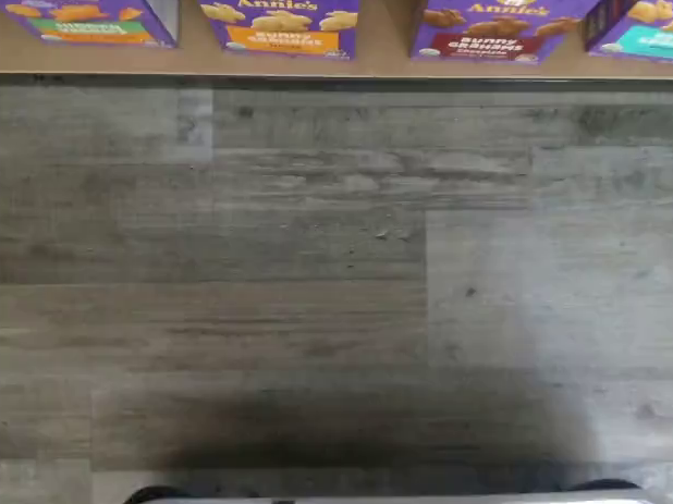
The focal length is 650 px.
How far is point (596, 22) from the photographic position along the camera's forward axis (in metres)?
0.671

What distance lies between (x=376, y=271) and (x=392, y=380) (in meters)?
0.128

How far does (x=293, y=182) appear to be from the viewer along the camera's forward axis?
767 millimetres

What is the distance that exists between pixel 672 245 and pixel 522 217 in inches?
7.04

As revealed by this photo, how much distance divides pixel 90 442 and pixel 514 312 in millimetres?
508

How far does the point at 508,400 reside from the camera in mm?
758

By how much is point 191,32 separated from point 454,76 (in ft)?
0.929

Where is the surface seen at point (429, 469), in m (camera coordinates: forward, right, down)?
(0.756, 0.108, 0.251)

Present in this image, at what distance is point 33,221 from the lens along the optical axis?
76.4 centimetres

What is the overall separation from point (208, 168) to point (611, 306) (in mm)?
496

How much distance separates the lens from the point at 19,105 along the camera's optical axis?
0.769 m

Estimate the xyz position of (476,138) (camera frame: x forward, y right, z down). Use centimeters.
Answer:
(77.0, 16.4, -13.3)

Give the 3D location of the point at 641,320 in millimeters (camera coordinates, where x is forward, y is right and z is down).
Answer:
(763, 356, 80)

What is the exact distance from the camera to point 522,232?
76.6cm

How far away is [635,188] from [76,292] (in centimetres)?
65.9

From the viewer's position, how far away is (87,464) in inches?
29.73

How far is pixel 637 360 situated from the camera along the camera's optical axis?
761 mm

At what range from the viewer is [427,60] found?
0.701m
